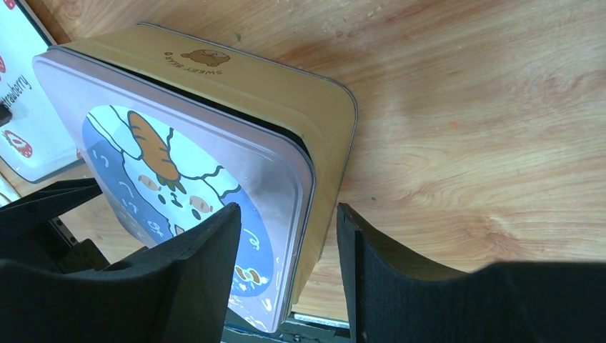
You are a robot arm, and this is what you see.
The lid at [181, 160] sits 6.4 cm from the gripper's fingertips.
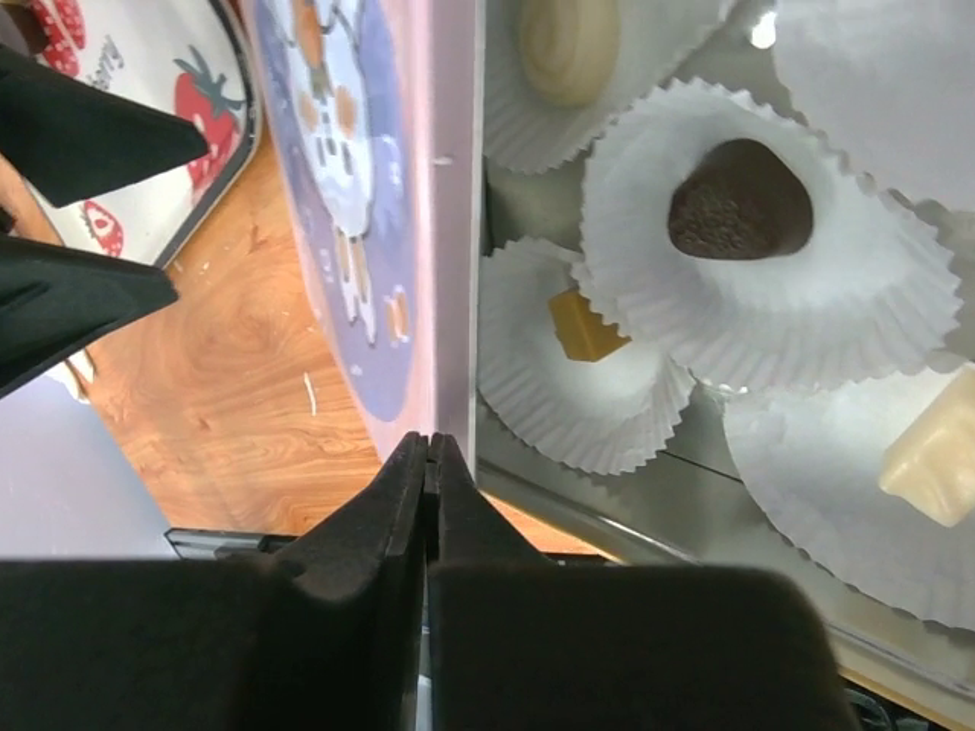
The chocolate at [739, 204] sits 9.3 cm from the gripper's fingertips.
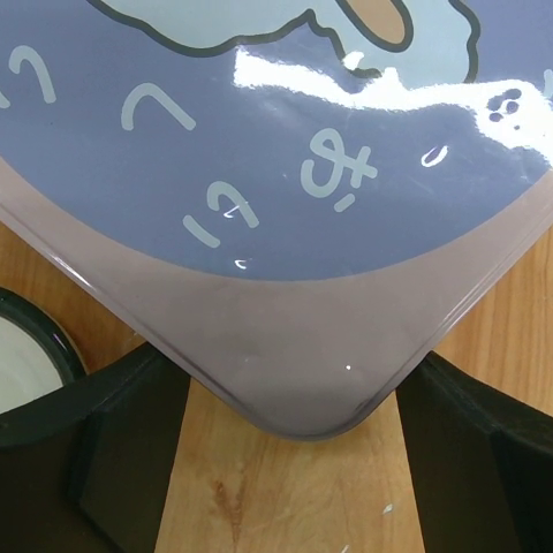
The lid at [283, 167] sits 5.8 cm from the gripper's fingertips.
